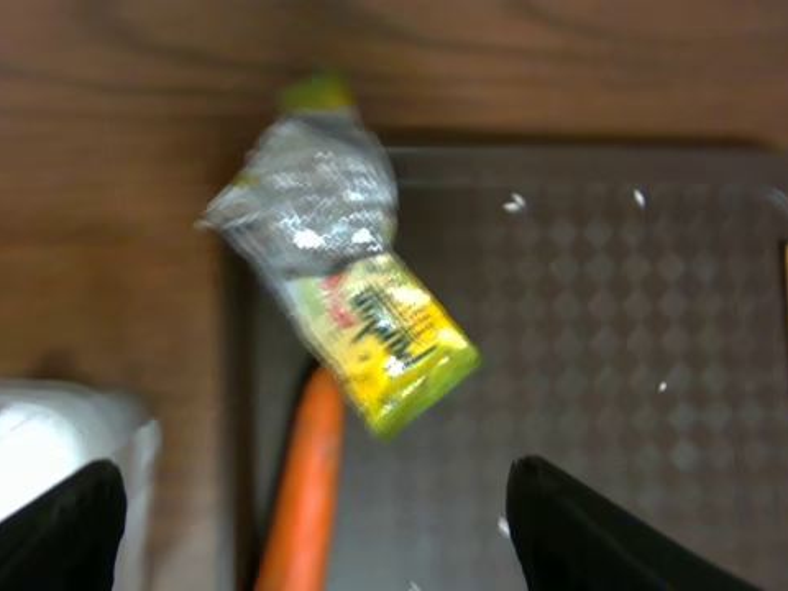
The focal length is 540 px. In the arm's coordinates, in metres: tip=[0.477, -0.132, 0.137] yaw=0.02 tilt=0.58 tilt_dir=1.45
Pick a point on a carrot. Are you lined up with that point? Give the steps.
Carrot: at (302, 524)
Going straight down, the gripper lands at: (285, 410)
Offset right in the image: about 0.007 m
Offset up in the image: about -0.043 m
Image right, in the arm's axes = (cos(yaw), sin(yaw)) = (cos(0.02), sin(0.02)) = (1.000, 0.020)
Image up, in the arm's axes = (-sin(yaw), cos(yaw)) = (-0.020, 1.000)
Move = offset right * image right + offset up * image up = 0.007 * (1.000, 0.020) + (-0.043) * (-0.020, 1.000) = (0.008, -0.043) m
Target = tip + move = (0.477, -0.132) + (0.008, -0.043) = (0.485, -0.175) m
Distance to move = sqrt(0.008^2 + (-0.043)^2) = 0.044 m
Lined up (within 0.02 m)? 0.044 >= 0.02, so no
